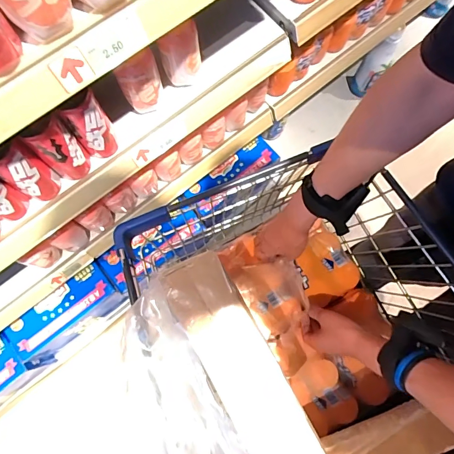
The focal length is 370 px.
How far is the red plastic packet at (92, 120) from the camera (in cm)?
54.9
